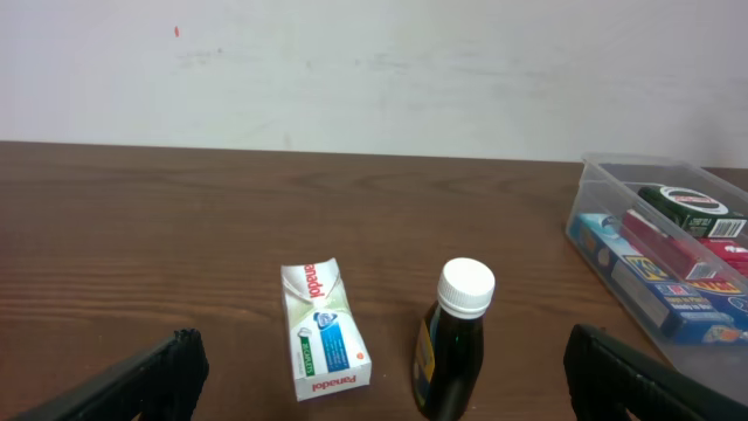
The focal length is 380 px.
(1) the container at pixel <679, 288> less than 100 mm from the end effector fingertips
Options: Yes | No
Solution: No
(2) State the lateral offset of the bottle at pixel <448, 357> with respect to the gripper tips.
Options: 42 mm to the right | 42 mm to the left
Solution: 42 mm to the right
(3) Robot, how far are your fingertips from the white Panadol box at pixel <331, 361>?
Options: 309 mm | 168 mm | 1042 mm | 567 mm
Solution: 168 mm
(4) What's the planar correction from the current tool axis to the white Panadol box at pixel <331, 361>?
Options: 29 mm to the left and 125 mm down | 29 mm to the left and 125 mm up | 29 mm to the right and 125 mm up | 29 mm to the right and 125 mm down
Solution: 29 mm to the left and 125 mm down
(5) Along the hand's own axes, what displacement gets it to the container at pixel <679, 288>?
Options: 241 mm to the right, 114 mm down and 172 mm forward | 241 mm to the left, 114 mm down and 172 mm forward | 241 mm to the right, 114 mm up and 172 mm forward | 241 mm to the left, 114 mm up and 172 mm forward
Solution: 241 mm to the right, 114 mm down and 172 mm forward
